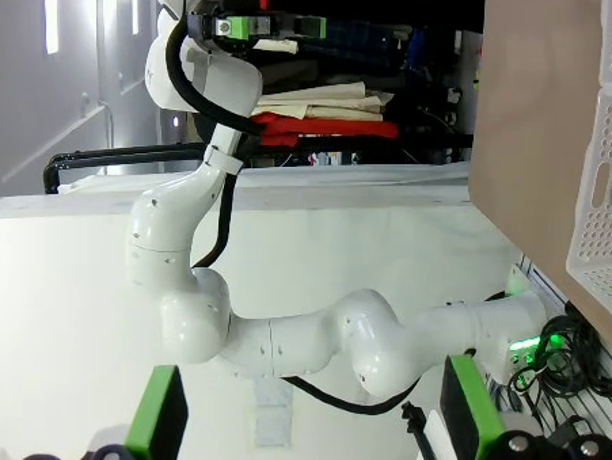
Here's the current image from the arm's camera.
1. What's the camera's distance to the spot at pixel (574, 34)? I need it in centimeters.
roughly 55.3 cm
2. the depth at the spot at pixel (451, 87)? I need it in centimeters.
roughly 296.7 cm
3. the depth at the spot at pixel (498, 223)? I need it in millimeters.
roughly 820 mm
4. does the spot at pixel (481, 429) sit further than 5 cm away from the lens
yep
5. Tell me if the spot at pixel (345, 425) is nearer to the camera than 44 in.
nope
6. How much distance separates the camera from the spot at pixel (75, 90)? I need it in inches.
roughly 129.8 in
